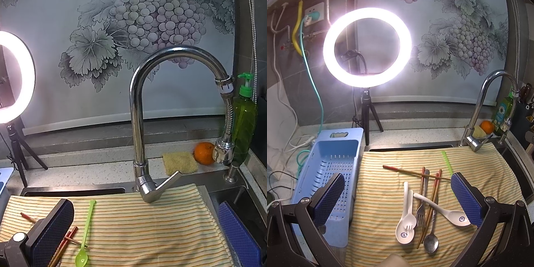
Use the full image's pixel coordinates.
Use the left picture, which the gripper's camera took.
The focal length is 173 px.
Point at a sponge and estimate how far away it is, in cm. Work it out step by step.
Location: (179, 163)
Opposite edges: (164, 164), (196, 161)
Span in pixels = √((196 − 164)² + (164 − 161)²) = 32 px
Real span ≈ 9.5 cm
Depth = focal length × real span / span in pixels = 173 × 9.5 / 32 = 51.4 cm
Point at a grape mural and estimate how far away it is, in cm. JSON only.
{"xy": [144, 12], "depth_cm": 35.2}
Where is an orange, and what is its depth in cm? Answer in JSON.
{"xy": [203, 152], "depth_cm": 48.2}
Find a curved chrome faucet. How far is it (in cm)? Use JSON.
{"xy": [137, 124], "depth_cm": 32.0}
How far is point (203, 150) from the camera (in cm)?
48.5
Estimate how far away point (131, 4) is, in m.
0.333
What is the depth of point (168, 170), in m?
0.472
